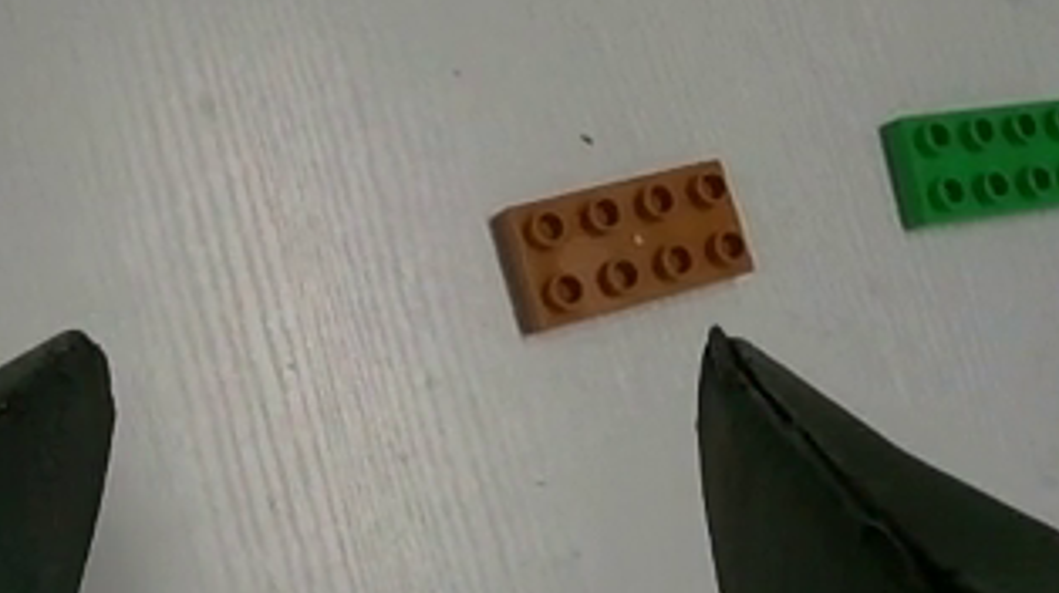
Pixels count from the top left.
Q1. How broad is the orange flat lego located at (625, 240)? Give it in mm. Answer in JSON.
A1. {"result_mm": 31}

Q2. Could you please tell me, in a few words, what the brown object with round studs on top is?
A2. A toy building brick

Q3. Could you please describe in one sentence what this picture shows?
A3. Two studded toy building bricks, one brown and one green, lie on a pale, wood-grained surface, with the dark fingers of a gripper reaching in from the bottom of the view.

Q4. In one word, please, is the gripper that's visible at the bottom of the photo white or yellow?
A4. Black

